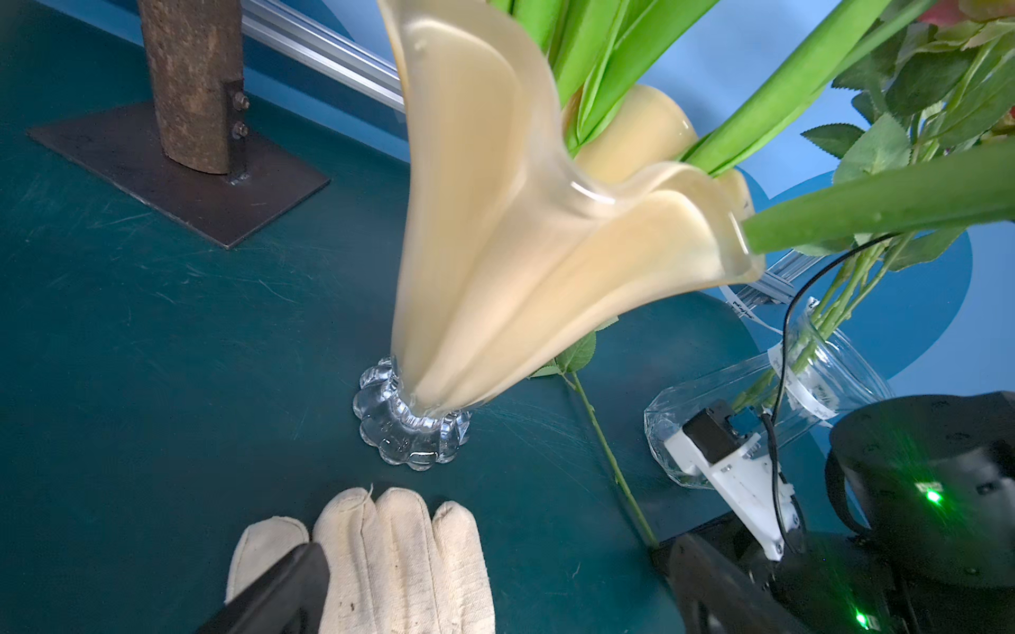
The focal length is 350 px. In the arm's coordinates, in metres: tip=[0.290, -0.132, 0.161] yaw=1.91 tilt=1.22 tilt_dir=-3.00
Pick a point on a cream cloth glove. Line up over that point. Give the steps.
Cream cloth glove: pixel (410, 584)
Spot straight below the gripper: (378, 599)
Offset right in the image ≈ 0.016 m
Offset up in the image ≈ 0.007 m
Image right, in the arm's axes = (cos(yaw), sin(yaw)) = (cos(1.91), sin(1.91)) = (-0.333, 0.943)
Image up, in the arm's axes = (-sin(yaw), cos(yaw)) = (-0.943, -0.333)
Move = offset right × image right + offset up × image up = 0.016 × (-0.333, 0.943) + 0.007 × (-0.943, -0.333) = (-0.012, 0.013) m
New position = tip + move = (0.290, -0.132) + (-0.012, 0.013) = (0.278, -0.119) m
Length of the move = √((-0.012)² + 0.013²) = 0.018 m
Lined up to begin with (within 0.02 m)? 0.018 < 0.02, so yes
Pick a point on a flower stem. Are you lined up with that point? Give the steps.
Flower stem: pixel (576, 384)
Spot straight below the gripper: (378, 599)
Offset right in the image ≈ 0.164 m
Offset up in the image ≈ 0.179 m
Image right, in the arm's axes = (cos(yaw), sin(yaw)) = (cos(1.91), sin(1.91)) = (-0.333, 0.943)
Image up, in the arm's axes = (-sin(yaw), cos(yaw)) = (-0.943, -0.333)
Move = offset right × image right + offset up × image up = 0.164 × (-0.333, 0.943) + 0.179 × (-0.943, -0.333) = (-0.223, 0.095) m
New position = tip + move = (0.290, -0.132) + (-0.223, 0.095) = (0.067, -0.037) m
Length of the move = √((-0.223)² + 0.095²) = 0.242 m
Lined up (within 0.02 m)? 0.242 ≥ 0.02, so no
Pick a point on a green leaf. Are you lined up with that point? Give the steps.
Green leaf: pixel (879, 152)
Spot straight below the gripper: (378, 599)
Offset right in the image ≈ 0.211 m
Offset up in the image ≈ 0.208 m
Image right, in the arm's axes = (cos(yaw), sin(yaw)) = (cos(1.91), sin(1.91)) = (-0.333, 0.943)
Image up, in the arm's axes = (-sin(yaw), cos(yaw)) = (-0.943, -0.333)
Move = offset right × image right + offset up × image up = 0.211 × (-0.333, 0.943) + 0.208 × (-0.943, -0.333) = (-0.266, 0.130) m
New position = tip + move = (0.290, -0.132) + (-0.266, 0.130) = (0.024, -0.002) m
Length of the move = √((-0.266)² + 0.130²) = 0.296 m
Lined up (within 0.02 m)? 0.296 ≥ 0.02, so no
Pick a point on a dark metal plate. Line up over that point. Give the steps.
Dark metal plate: pixel (111, 141)
Spot straight below the gripper: (378, 599)
Offset right in the image ≈ -0.251 m
Offset up in the image ≈ 0.253 m
Image right, in the arm's axes = (cos(yaw), sin(yaw)) = (cos(1.91), sin(1.91)) = (-0.333, 0.943)
Image up, in the arm's axes = (-sin(yaw), cos(yaw)) = (-0.943, -0.333)
Move = offset right × image right + offset up × image up = -0.251 × (-0.333, 0.943) + 0.253 × (-0.943, -0.333) = (-0.155, -0.321) m
New position = tip + move = (0.290, -0.132) + (-0.155, -0.321) = (0.135, -0.453) m
Length of the move = √((-0.155)² + (-0.321)²) = 0.356 m
Lined up to begin with (within 0.02 m)? 0.356 ≥ 0.02, so no
